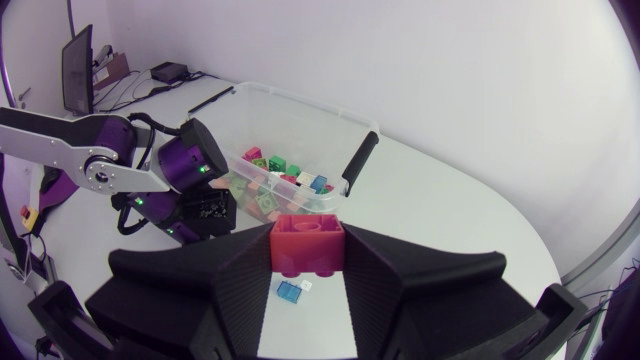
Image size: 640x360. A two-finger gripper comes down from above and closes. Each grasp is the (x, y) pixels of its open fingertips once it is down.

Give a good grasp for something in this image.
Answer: [[283, 305], [296, 282]]

